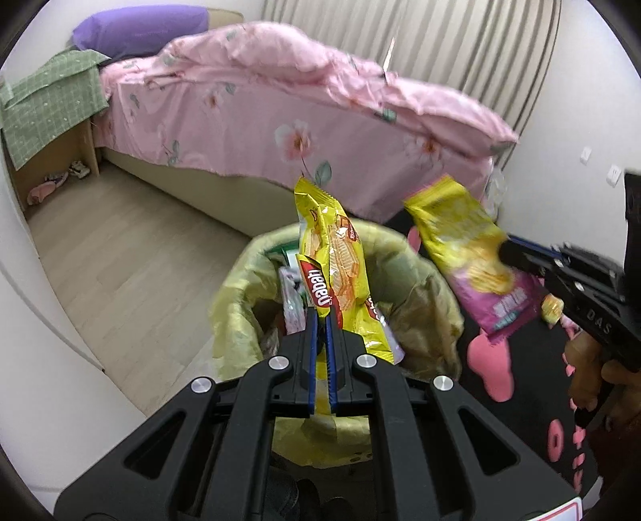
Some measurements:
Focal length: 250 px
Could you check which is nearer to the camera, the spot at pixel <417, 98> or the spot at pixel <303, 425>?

The spot at pixel <303, 425>.

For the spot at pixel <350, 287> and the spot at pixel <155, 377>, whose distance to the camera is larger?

That would be the spot at pixel <155, 377>.

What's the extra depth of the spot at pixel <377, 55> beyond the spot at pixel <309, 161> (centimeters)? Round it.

101 centimetres farther.

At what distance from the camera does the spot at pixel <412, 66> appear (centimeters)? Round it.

Depth: 155 centimetres.

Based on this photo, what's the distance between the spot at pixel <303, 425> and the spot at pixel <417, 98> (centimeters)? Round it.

That's roughly 59 centimetres.

